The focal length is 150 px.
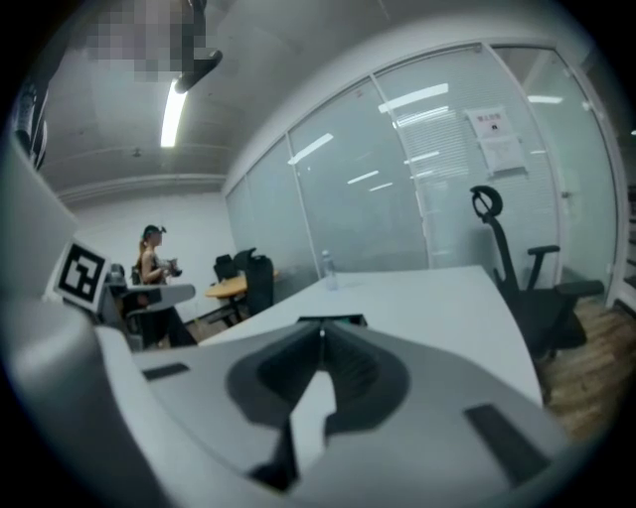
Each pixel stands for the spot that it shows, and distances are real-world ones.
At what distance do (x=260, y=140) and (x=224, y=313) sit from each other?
2307 millimetres

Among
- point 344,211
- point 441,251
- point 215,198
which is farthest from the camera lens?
point 215,198

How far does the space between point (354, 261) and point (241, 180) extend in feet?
7.90

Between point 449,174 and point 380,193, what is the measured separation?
527 millimetres

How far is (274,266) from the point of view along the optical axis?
7.160 feet

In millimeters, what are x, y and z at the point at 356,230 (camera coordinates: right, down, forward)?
(299, -182, 1281)

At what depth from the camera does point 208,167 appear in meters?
2.69

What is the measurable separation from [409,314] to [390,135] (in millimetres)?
1222

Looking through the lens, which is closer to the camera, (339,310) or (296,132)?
(339,310)

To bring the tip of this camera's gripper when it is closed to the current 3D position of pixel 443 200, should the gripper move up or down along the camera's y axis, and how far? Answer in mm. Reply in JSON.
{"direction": "up", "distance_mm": 399}

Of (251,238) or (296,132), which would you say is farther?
(251,238)

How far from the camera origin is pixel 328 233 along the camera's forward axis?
1462mm

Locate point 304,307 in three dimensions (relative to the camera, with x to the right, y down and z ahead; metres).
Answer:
(-0.087, 0.277, 0.711)

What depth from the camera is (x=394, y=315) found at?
46.9 cm

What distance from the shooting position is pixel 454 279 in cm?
54.2

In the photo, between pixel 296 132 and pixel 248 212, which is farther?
pixel 248 212

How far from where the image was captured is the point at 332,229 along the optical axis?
4.679ft

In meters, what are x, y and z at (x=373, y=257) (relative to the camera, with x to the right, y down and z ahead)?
(0.437, 0.052, 1.238)

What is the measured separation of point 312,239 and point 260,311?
0.89 m

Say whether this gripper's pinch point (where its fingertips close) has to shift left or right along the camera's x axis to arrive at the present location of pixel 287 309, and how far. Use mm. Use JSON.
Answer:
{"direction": "left", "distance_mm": 169}

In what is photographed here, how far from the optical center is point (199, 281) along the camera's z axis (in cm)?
253.6

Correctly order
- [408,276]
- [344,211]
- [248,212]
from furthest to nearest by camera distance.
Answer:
[248,212]
[344,211]
[408,276]

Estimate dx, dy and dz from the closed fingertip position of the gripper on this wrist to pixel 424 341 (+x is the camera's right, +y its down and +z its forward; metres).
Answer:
(0.273, 0.183, 0.200)

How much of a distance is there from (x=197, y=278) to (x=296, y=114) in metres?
3.33

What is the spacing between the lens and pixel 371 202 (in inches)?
45.09

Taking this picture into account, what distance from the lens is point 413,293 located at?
56.3 cm

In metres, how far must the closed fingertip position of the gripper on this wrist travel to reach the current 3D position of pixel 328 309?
0.57
